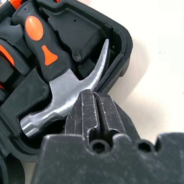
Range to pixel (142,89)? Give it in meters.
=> 0.13 m.
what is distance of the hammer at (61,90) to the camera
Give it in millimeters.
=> 116 mm.
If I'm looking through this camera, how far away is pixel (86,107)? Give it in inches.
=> 3 in.
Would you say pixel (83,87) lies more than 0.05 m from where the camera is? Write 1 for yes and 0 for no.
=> 1
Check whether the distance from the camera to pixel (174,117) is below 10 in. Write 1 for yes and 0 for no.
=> 1
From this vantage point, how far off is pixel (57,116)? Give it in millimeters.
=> 111 mm.
